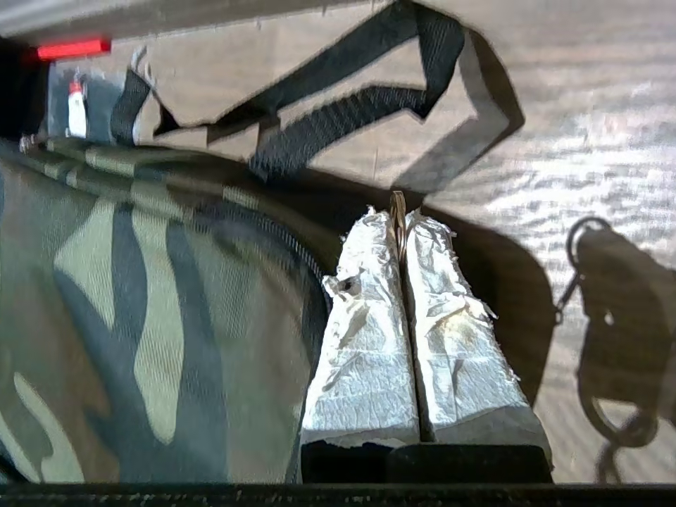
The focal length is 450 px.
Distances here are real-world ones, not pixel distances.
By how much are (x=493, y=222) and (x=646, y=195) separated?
7.8 centimetres

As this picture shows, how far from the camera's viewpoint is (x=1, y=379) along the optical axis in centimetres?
26.2

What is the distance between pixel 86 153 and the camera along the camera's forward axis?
24.8cm

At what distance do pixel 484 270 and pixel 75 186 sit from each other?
223 millimetres

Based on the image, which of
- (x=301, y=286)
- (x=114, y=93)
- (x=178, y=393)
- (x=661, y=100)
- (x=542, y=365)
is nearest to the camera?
(x=301, y=286)

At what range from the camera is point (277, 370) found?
5.73 inches

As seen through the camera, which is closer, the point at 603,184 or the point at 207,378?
the point at 207,378

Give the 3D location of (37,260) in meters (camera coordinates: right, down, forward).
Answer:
(-0.146, 0.003, 0.227)

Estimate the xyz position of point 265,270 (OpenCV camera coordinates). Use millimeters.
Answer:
(-24, 6, 152)

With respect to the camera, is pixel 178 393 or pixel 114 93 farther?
pixel 114 93

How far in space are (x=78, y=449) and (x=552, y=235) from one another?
0.854 feet

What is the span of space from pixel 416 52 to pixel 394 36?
20 mm

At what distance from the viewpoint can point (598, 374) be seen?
0.755 ft

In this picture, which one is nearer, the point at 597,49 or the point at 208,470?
the point at 208,470

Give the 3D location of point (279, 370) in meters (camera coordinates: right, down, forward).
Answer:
(-0.018, 0.037, 0.145)

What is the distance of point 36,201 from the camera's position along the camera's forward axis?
23.6cm

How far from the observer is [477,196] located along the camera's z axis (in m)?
0.269

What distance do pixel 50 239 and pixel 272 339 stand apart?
0.141 m

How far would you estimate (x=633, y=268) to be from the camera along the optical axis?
0.718 ft

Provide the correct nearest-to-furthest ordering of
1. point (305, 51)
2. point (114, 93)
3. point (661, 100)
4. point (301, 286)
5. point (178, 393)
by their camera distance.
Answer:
point (301, 286) < point (178, 393) < point (661, 100) < point (305, 51) < point (114, 93)

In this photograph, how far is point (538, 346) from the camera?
24.9 cm

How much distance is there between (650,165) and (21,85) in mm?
745

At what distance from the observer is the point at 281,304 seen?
0.147m
